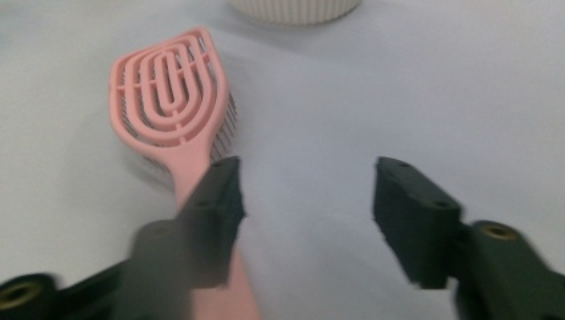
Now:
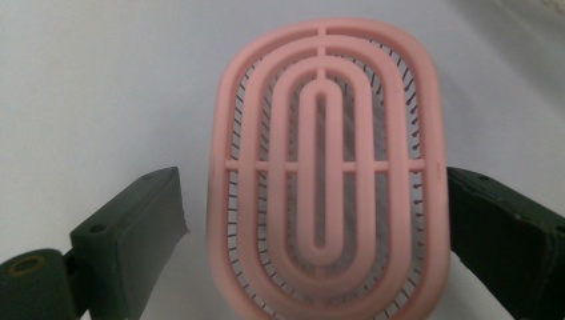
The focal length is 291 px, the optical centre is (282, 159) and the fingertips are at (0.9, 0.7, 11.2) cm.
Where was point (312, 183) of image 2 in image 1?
[163, 83]
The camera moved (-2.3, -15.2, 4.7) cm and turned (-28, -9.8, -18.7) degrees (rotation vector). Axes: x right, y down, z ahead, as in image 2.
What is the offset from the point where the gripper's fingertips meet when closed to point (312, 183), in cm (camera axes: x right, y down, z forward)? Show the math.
Match in image 1: (163, 83)
Lens distortion: small
Corrected for the turn = (163, 83) rotated by (28, 9.8, 18.7) degrees = (254, -137)
Shift in y = -137 − 183 = -320 px
Pixels from centre = -137 − 159 = -296 px
Depth = (focal length × move down − pixels from centre × move ahead) / shift = (291 × (-15.2) − (-296) × 4.7) / (-320) = (-4423.2 − (-1391.2)) / (-320) = -3032 / (-320) = 9.5 cm
Right of the camera = (x − centre x) × depth / focal length = (312 − 282) × 9.5 / 291 = 1.0 cm
Down from the camera = (y − centre y) × depth / focal length = (183 − 159) × 9.5 / 291 = 0.8 cm
From the fingertips = (right, down, depth) − fingertips = (1.0, 0.8, 9.5) − (0.9, 0.7, 11.2) = (0.1, 0.1, -1.7) cm
Between the fingers? yes
